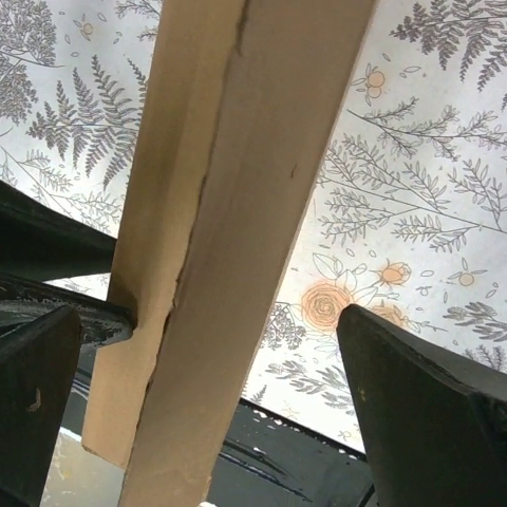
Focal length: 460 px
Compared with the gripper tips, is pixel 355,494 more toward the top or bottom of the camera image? bottom
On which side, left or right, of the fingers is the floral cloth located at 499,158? right
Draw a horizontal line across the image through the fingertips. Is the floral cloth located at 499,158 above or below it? above
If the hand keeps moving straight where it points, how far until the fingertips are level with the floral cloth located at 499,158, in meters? ~0.152 m
